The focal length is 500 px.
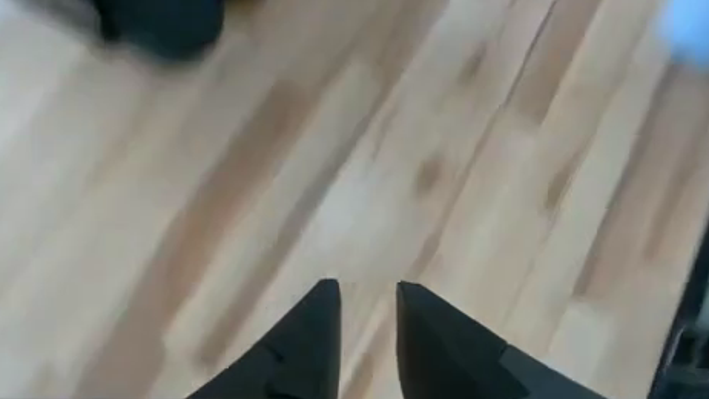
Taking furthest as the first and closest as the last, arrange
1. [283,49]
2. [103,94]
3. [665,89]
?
[665,89] > [283,49] > [103,94]

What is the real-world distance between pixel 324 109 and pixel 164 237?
16.7cm

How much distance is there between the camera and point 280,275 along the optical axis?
1.231 feet

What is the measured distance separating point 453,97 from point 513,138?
0.218ft

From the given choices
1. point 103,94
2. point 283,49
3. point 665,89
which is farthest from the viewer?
point 665,89

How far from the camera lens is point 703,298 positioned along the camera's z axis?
0.462 meters

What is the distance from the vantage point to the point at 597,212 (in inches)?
18.13

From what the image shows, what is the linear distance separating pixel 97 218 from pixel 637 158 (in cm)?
48.2

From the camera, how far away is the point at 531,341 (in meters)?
0.410

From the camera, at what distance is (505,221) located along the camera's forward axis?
17.13 inches

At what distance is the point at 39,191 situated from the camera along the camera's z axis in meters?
0.349

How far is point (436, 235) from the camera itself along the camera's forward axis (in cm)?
41.6

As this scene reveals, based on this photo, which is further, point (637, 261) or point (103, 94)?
point (637, 261)

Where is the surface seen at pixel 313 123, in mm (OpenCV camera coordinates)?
(-35, -63, 418)

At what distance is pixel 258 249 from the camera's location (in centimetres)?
37.7

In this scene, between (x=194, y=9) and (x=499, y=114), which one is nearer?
(x=194, y=9)

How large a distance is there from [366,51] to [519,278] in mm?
238

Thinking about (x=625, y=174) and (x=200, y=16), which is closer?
(x=200, y=16)

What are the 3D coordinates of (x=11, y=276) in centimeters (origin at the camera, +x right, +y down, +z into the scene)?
(-23.8, 5.4, 32.9)

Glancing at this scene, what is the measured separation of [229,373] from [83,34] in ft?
1.353

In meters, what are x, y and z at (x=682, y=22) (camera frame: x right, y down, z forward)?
(0.330, -0.179, 0.522)

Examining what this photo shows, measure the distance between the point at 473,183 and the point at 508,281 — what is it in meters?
0.089

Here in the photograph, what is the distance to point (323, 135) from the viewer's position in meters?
0.416
